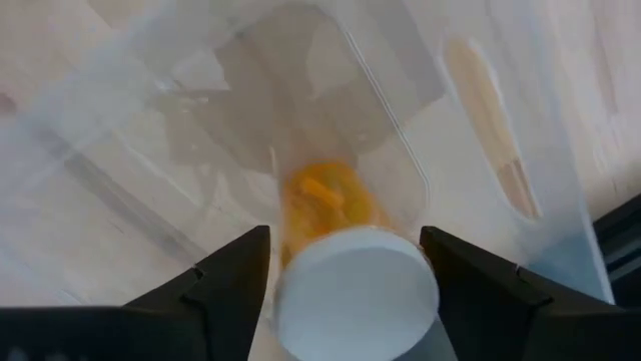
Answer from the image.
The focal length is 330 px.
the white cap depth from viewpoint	8cm
